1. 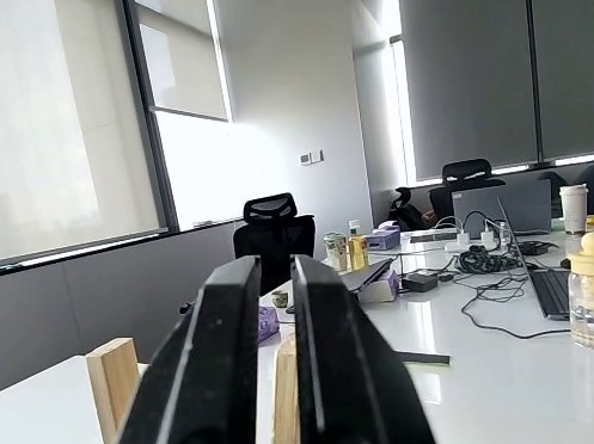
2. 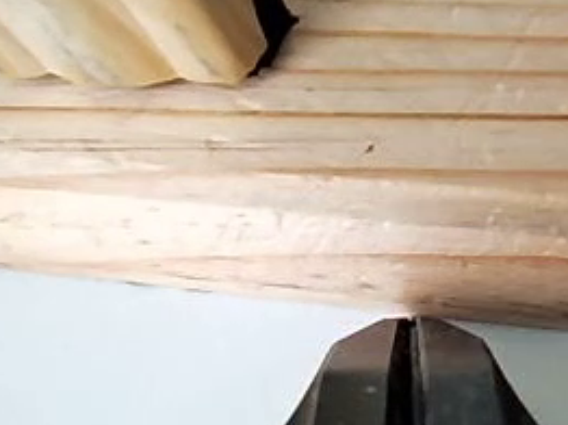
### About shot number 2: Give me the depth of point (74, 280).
0.4 ft.

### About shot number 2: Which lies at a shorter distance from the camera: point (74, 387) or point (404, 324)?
Point (404, 324).

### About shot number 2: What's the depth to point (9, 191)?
0.4 ft.

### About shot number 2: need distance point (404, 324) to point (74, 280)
0.2 ft.

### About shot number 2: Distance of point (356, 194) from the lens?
0.3 ft.

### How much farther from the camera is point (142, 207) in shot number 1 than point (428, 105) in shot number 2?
6.3 ft.

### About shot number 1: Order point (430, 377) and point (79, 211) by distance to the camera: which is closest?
Point (430, 377).

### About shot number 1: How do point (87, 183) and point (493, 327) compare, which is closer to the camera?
Point (493, 327).

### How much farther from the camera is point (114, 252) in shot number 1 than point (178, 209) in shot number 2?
5.2 ft.

